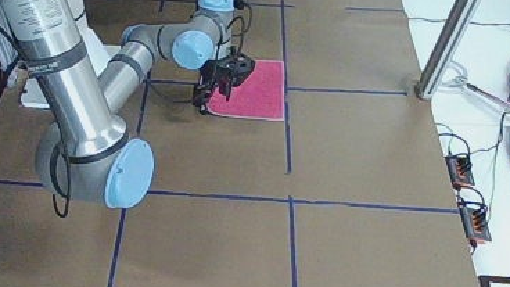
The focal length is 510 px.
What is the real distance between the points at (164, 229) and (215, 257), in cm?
13.9
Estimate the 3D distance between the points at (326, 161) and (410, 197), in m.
0.221
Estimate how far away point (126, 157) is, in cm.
80.7
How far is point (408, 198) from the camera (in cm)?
123.7
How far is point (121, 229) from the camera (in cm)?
118.8
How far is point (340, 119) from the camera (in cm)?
139.3
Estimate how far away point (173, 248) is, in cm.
115.7
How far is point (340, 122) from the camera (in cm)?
138.9
